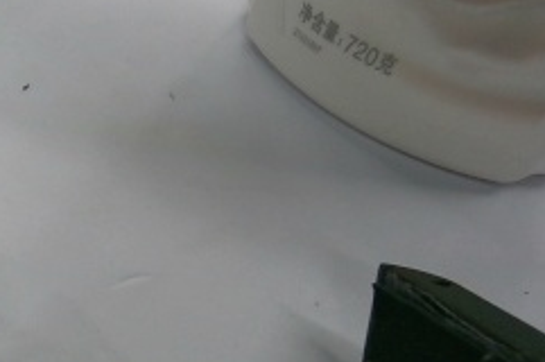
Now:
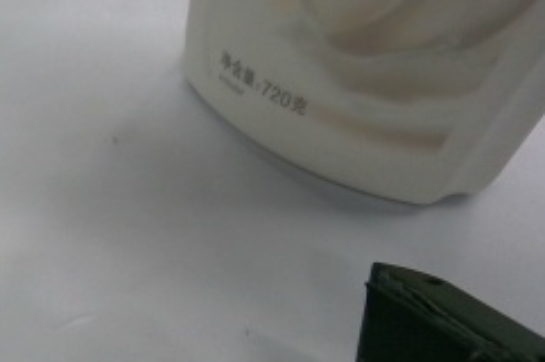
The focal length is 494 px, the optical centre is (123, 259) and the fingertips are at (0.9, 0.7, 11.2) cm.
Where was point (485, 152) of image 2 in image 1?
out of view
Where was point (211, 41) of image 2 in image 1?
out of view
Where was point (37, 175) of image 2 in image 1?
[86, 126]
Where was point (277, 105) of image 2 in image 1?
[360, 63]
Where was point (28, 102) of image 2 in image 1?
[77, 50]
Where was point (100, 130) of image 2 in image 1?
[155, 84]
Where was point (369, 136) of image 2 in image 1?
[463, 101]
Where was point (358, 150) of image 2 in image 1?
[446, 117]
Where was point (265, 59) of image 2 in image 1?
[356, 10]
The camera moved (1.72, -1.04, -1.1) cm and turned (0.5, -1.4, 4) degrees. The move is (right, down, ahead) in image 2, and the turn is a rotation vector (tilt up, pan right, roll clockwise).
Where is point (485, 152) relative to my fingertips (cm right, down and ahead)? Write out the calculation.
In image 1: out of view, so can't triangulate
Depth ≈ 11.7 cm
Right of the camera = (x − centre x) × depth / focal length = (485 − 123) × 11.7 / 494 = 8.6 cm
Down from the camera = (y − centre y) × depth / focal length = (152 − 259) × 11.7 / 494 = -2.5 cm
From the fingertips = (right, down, depth) − fingertips = (8.6, -2.5, 11.7) − (0.9, 0.7, 11.2) = (7.7, -3.2, 0.5) cm
Between the fingers? no
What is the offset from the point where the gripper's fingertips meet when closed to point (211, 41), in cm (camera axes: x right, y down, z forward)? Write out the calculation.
In image 1: out of view, so can't triangulate
Depth ≈ 13.9 cm
Right of the camera = (x − centre x) × depth / focal length = (211 − 123) × 13.9 / 494 = 2.5 cm
Down from the camera = (y − centre y) × depth / focal length = (41 − 259) × 13.9 / 494 = -6.1 cm
From the fingertips = (right, down, depth) − fingertips = (2.5, -6.1, 13.9) − (0.9, 0.7, 11.2) = (1.6, -6.8, 2.7) cm
Between the fingers? no
